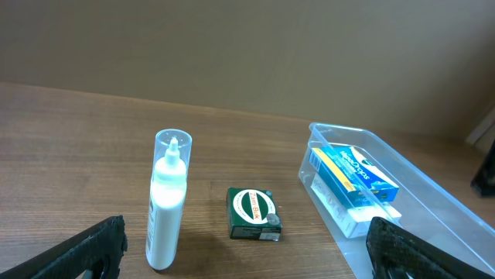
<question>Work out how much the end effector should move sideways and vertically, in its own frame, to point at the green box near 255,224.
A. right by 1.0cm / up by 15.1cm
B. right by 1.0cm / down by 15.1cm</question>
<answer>B</answer>
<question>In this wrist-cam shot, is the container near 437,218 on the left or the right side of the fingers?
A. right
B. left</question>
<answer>A</answer>
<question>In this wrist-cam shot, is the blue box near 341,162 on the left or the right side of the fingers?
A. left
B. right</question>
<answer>B</answer>
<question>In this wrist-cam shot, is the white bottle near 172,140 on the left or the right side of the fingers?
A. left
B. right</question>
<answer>A</answer>
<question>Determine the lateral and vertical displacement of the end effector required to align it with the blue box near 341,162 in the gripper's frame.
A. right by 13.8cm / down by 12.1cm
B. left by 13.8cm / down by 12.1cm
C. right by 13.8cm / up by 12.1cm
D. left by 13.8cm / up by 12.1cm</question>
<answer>A</answer>
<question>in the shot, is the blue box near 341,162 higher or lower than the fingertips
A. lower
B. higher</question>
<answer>B</answer>
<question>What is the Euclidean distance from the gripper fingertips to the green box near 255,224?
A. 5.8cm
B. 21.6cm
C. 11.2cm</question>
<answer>B</answer>
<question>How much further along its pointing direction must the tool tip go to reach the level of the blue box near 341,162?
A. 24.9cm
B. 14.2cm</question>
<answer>A</answer>
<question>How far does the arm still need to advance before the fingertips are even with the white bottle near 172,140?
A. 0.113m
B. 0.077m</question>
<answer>A</answer>
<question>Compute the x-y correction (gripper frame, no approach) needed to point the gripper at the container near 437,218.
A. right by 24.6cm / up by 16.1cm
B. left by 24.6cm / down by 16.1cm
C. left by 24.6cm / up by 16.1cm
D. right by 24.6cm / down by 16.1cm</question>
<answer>D</answer>
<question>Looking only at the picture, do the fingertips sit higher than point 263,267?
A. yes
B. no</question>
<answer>A</answer>
